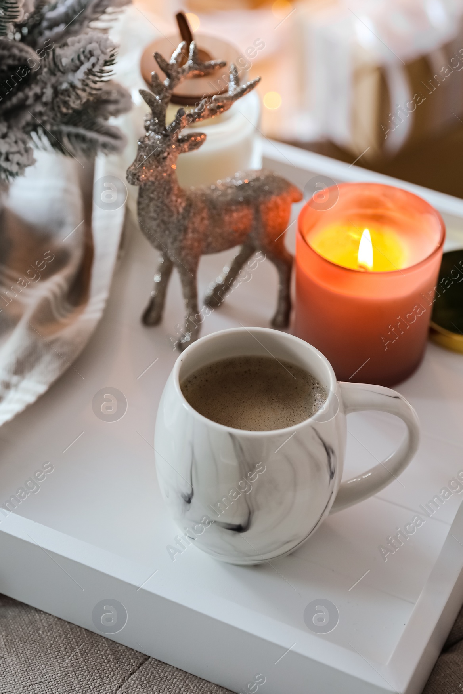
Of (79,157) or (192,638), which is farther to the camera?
(79,157)

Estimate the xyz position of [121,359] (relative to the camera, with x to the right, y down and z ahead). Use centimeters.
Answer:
(-9, 1, 69)

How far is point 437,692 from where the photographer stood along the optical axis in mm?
556

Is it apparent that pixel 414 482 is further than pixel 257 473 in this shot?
Yes

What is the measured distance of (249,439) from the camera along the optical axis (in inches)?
18.4

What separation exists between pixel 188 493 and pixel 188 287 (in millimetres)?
205

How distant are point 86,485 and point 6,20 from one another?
33 cm

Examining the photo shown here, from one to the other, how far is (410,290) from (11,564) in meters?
0.34

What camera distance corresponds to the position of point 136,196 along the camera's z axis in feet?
2.06

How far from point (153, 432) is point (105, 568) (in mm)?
138

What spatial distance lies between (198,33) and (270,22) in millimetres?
867

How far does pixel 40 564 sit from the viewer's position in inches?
21.8

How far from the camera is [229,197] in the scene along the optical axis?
0.63 metres

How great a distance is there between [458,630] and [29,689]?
0.30 meters

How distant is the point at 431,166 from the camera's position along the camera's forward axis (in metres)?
1.57

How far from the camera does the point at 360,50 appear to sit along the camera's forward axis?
1351 millimetres

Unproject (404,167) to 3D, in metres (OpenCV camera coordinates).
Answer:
(0.33, -0.34, 1.58)

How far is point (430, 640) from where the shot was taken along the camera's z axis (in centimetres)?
51

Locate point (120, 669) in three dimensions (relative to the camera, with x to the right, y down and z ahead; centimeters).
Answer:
(-7, 21, 56)

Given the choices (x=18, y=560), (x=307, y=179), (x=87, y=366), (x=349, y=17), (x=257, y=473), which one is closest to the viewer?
(x=257, y=473)

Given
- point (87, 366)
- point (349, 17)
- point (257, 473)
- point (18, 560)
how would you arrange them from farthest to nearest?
point (349, 17) → point (87, 366) → point (18, 560) → point (257, 473)

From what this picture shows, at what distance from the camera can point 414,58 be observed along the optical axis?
135 cm
